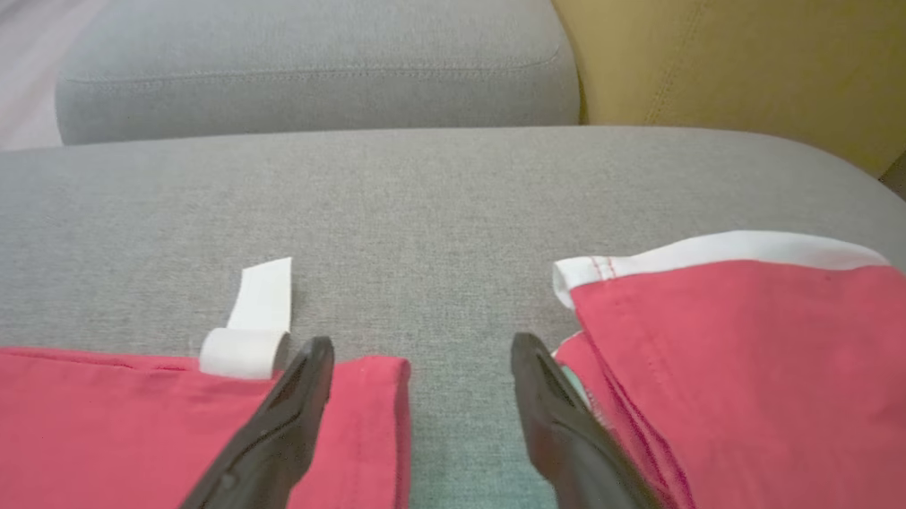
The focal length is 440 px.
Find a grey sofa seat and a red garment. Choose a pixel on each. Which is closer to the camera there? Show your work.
Grey sofa seat: at (269, 43), depth ≈ 41.8 cm
Red garment: at (30, 453), depth ≈ 14.5 cm
Compare the depths: 14.5 < 41.8
Closer to the camera: red garment
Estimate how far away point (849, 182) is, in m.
0.275
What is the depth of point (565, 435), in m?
0.079
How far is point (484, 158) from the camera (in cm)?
26.7
